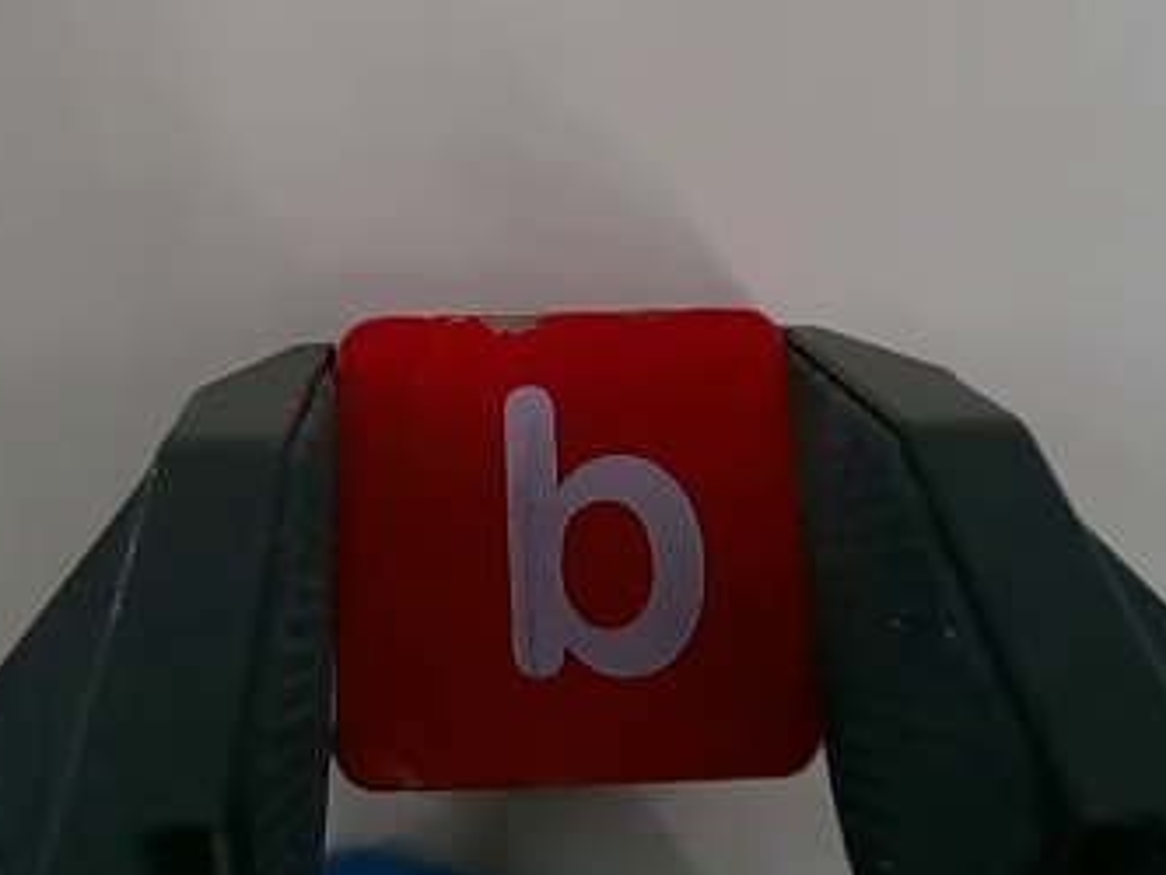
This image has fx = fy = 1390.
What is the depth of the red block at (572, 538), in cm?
9.0
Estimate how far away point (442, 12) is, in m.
0.117
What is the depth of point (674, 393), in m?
0.093
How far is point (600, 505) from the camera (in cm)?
9.1
